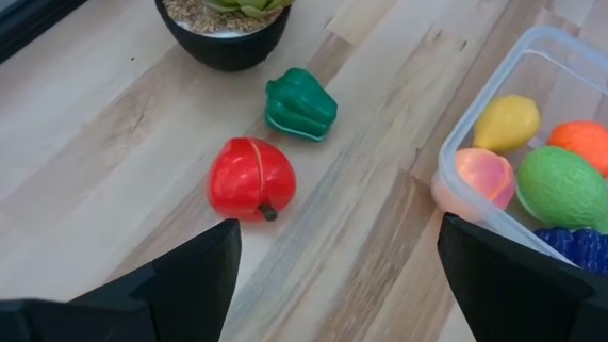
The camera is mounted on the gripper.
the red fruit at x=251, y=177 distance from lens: 21.6 cm
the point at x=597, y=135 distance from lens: 26.4 cm
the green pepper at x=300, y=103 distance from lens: 25.1 cm
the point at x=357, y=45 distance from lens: 32.5 cm
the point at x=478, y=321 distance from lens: 8.5 cm
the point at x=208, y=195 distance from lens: 22.0 cm
